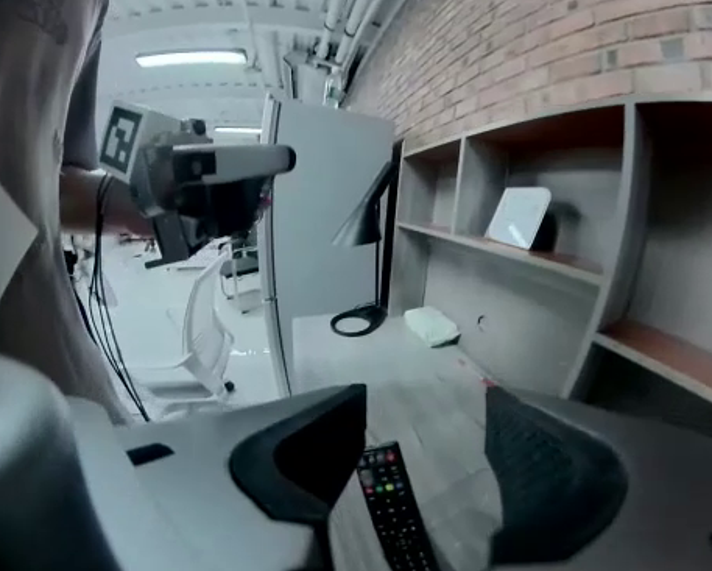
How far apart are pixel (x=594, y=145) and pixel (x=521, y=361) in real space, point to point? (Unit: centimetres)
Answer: 46.0 cm
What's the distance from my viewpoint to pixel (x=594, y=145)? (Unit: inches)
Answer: 8.6 in
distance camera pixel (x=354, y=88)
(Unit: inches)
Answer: 88.5 in
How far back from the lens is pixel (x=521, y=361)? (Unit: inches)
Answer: 16.6 in
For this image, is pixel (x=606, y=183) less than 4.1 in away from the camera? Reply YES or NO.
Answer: NO
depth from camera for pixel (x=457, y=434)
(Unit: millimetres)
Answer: 371 mm
